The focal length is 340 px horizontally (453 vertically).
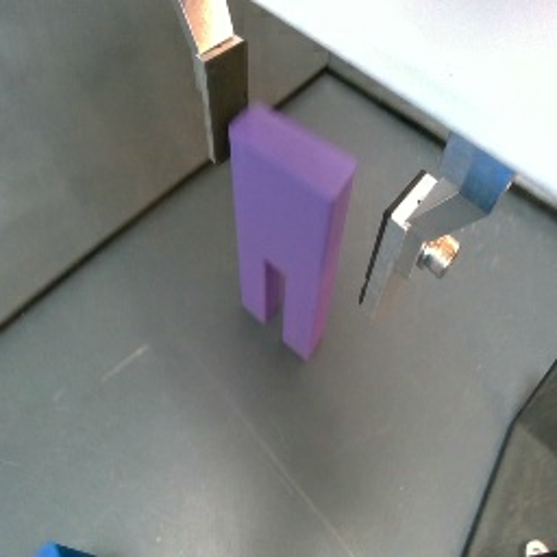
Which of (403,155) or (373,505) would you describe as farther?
(403,155)

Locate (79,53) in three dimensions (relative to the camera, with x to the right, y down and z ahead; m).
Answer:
(-0.127, -0.113, 0.223)

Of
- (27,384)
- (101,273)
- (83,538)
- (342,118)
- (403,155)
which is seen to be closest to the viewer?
(83,538)

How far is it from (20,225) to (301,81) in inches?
9.84

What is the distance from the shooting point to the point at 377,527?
16.7 cm

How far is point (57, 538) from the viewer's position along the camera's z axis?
6.38 inches

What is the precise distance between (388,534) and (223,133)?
0.164 meters

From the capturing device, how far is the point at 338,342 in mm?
213

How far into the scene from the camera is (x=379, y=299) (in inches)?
5.21

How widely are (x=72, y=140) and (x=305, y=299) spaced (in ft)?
0.573

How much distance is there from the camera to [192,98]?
268mm

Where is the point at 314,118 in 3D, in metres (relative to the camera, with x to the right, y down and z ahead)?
(0.040, -0.115, 0.320)

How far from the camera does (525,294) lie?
0.764ft

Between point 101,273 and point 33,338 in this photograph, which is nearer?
point 33,338

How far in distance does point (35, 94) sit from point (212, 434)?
7.52 inches

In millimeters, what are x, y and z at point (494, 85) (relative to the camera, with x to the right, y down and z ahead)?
(40, -26, 60)

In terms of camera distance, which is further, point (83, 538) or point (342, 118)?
point (342, 118)

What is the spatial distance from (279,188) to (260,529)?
123mm

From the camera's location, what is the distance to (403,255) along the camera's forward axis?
11.4cm

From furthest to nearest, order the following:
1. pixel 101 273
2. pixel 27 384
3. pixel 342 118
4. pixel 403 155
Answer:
pixel 342 118, pixel 403 155, pixel 101 273, pixel 27 384

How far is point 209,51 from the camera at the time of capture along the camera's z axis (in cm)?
13.5

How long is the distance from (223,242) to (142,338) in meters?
0.075

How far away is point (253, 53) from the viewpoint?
0.972 feet
